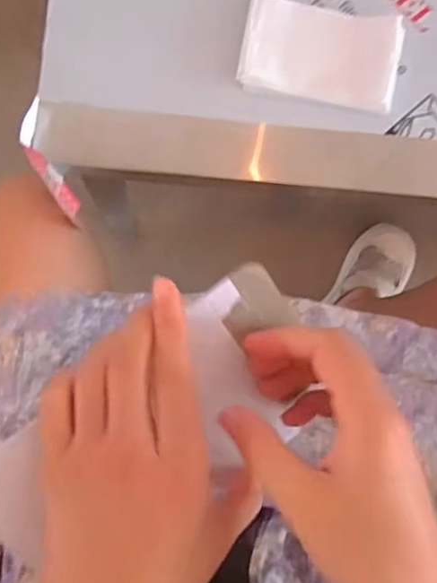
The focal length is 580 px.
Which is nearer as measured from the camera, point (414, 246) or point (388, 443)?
point (388, 443)

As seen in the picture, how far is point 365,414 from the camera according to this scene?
0.233m

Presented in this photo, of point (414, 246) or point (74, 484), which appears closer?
point (74, 484)

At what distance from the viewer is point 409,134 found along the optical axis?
0.502 meters

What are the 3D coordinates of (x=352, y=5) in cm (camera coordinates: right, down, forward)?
(12.0, -25.4, 50.8)

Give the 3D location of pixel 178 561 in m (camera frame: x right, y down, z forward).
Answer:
(-0.017, 0.116, 0.251)

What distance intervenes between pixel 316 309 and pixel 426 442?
140mm

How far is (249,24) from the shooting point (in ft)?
1.601

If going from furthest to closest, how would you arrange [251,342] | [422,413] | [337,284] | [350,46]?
[337,284] > [350,46] > [422,413] > [251,342]

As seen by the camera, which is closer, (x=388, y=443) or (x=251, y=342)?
(x=388, y=443)

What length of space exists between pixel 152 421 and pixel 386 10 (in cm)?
43.8

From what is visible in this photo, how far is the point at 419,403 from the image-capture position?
41.6 cm

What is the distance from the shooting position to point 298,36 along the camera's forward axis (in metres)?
0.489

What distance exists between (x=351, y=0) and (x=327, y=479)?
43.9 centimetres

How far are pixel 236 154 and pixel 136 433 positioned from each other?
307 mm

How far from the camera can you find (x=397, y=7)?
1.675 ft

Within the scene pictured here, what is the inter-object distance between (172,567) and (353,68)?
1.357ft

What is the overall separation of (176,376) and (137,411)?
2.2 centimetres

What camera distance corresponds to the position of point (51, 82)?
48.1 cm

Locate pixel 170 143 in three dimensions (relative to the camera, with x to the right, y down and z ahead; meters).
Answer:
(-0.040, -0.125, 0.492)

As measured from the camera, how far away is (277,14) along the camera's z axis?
0.488m

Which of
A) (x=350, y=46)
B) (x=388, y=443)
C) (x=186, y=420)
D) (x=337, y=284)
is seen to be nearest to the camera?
(x=388, y=443)

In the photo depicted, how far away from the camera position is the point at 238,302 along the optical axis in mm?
285
